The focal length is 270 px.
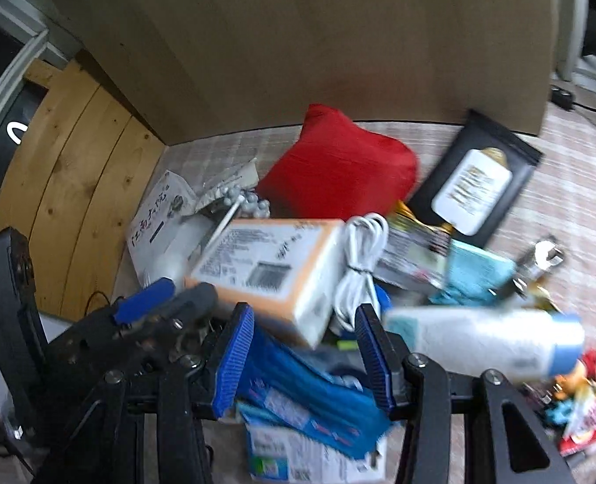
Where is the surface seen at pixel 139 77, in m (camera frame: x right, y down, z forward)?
(-0.212, -0.218, 0.265)

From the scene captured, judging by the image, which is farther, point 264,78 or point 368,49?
point 264,78

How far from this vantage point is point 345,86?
213 mm

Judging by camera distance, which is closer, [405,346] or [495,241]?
[405,346]

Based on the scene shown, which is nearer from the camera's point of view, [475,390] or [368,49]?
[475,390]

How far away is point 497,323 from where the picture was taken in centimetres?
11.4

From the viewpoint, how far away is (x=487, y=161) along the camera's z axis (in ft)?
0.53

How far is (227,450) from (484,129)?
0.37 metres

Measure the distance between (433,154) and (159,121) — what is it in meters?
0.38

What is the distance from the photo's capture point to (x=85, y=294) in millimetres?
337

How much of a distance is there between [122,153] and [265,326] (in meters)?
0.40

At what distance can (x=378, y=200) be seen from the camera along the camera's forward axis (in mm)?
186

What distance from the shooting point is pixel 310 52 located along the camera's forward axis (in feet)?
0.62

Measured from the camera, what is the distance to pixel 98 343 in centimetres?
14.1

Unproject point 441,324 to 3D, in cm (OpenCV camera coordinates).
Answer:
(8.0, 4.6, 13.0)

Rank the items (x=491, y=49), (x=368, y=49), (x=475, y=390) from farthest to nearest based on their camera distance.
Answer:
(x=368, y=49), (x=491, y=49), (x=475, y=390)

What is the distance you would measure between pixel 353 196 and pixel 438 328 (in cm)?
10.8

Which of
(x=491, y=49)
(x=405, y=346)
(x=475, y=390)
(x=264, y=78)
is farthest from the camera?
(x=264, y=78)

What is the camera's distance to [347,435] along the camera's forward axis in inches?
5.76

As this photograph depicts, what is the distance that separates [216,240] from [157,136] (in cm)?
32.0

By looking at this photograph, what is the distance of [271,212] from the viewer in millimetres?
228

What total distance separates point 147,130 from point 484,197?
49.1 cm

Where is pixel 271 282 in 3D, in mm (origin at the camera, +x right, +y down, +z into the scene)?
(-16, 24, 161)
